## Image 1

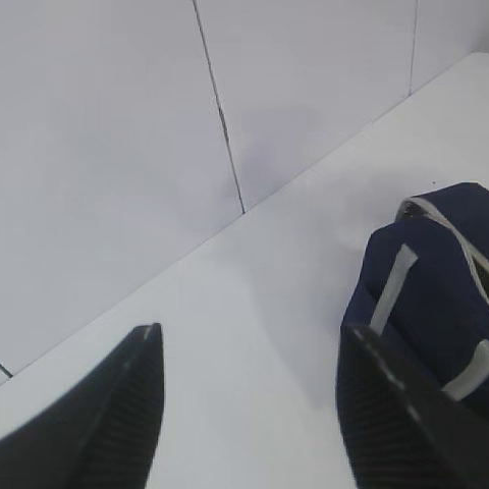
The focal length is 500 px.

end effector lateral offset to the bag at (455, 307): right by 16.2 cm
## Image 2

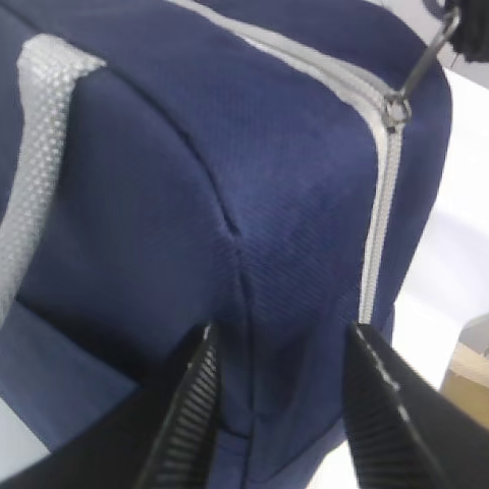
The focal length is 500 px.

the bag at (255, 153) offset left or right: left by 0.7 cm
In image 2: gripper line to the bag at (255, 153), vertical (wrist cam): up by 5.3 cm
